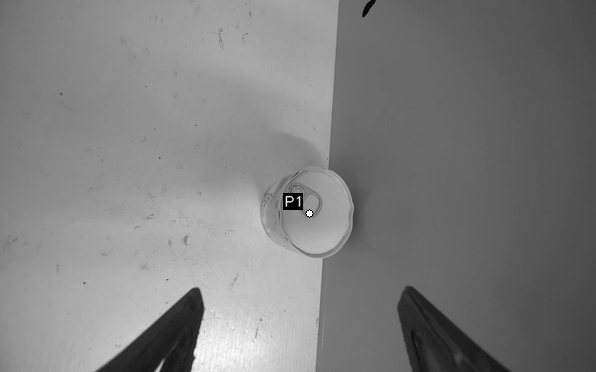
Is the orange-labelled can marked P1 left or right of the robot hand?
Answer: right
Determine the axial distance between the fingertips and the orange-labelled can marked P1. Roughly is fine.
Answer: approx. 4 inches
